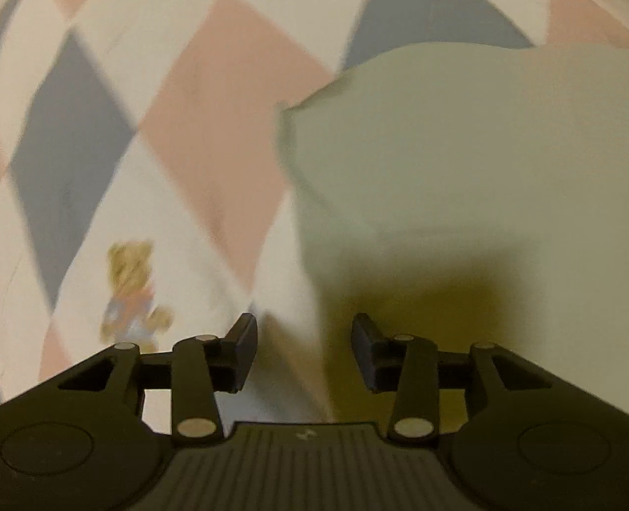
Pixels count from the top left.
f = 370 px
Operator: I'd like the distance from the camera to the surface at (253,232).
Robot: 7.0 inches
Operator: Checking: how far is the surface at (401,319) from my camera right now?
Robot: 6.2 inches
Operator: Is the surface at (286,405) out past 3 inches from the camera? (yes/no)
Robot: Yes
